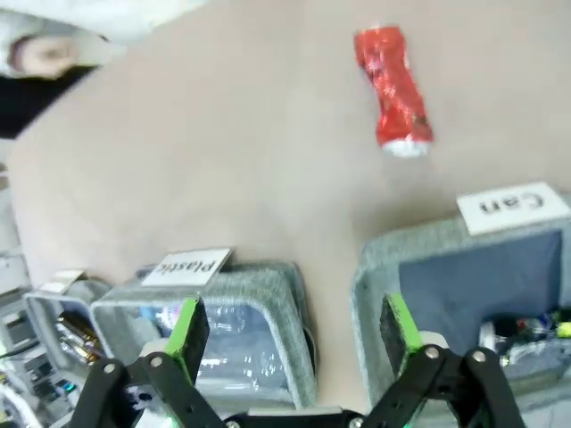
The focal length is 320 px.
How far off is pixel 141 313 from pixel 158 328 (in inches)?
1.47

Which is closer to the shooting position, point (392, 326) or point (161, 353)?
point (161, 353)

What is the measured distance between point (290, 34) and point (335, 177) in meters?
0.177

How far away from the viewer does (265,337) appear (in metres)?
0.418

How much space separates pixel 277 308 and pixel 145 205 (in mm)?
269

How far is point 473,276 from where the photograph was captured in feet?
1.015

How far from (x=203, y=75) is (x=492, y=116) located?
0.346 m

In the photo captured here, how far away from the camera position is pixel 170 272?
1.319 feet

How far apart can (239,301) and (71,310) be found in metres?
0.520

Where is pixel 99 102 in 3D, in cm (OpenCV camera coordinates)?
(-31.4, -19.9, 45.5)

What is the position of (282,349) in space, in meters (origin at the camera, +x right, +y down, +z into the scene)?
(-0.004, 0.132, 0.312)

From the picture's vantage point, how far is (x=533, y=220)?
0.711 feet

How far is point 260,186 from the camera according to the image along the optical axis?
384mm

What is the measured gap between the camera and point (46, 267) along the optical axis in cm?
62.6

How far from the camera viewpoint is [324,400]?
1.370ft

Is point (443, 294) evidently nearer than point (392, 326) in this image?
No

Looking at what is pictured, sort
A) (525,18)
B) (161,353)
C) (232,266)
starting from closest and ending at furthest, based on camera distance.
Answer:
(161,353), (525,18), (232,266)

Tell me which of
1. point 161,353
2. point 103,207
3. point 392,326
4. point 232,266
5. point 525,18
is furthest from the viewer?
point 103,207

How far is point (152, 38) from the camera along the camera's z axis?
0.396 m

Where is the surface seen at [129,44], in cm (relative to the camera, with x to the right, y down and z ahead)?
(-24.6, -27.8, 41.4)

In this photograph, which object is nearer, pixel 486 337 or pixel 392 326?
pixel 392 326

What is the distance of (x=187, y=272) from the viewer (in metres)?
0.390

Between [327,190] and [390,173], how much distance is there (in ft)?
0.236
